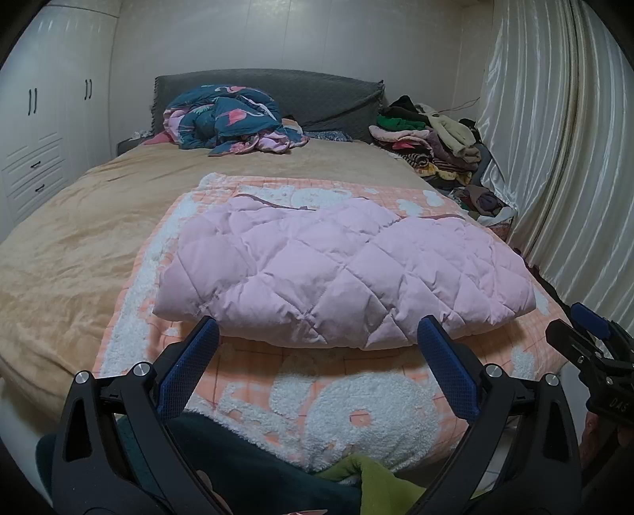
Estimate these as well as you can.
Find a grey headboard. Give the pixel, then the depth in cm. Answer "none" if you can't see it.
317,94, 181.7 cm
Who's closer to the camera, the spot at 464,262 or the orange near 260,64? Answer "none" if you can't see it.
none
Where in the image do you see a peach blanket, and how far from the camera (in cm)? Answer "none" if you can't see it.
356,400, 25.0 cm
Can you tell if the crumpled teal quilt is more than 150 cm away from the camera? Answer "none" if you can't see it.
Nope.
